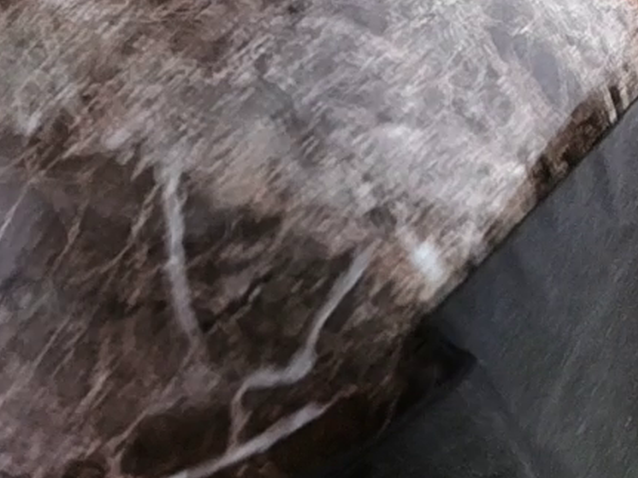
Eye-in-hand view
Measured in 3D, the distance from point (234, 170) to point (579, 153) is 3.9 in.
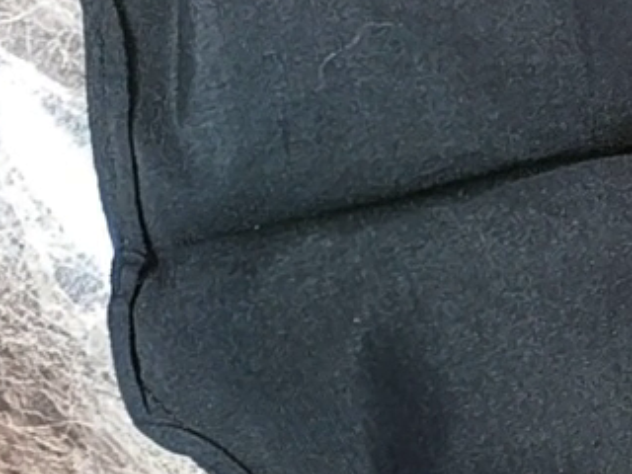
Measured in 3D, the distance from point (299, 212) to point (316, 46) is 1.4 in.
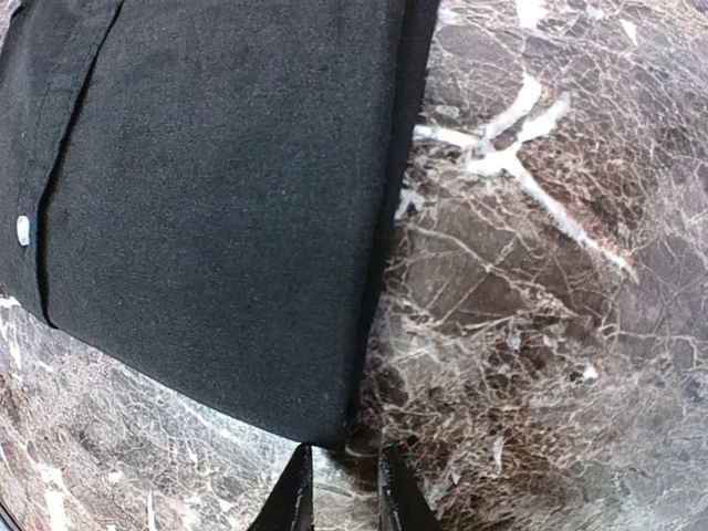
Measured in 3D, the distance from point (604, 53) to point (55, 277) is 8.0 in.
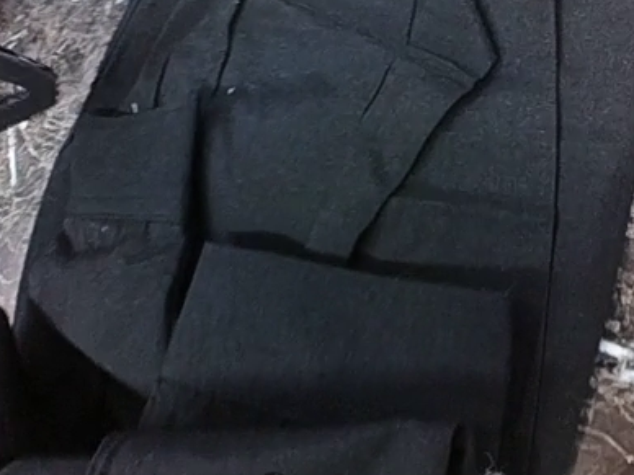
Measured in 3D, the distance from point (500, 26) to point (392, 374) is 4.8 in.
